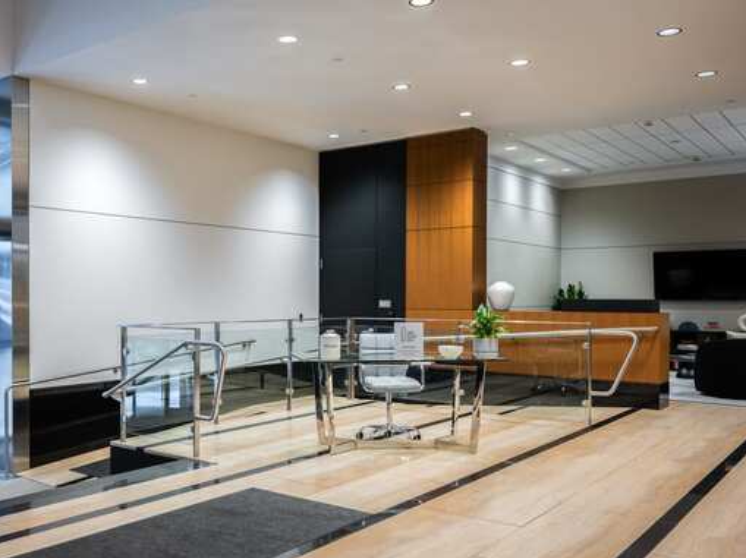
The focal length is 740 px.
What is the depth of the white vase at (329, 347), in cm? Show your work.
Endpoints: (330, 329), (330, 361)
Real span ≈ 23.0 cm
Span in the image = 361 - 329 = 32 px
Depth = focal length * real span / span in the image = 740 * 23.0 / 32 = 531.9 cm
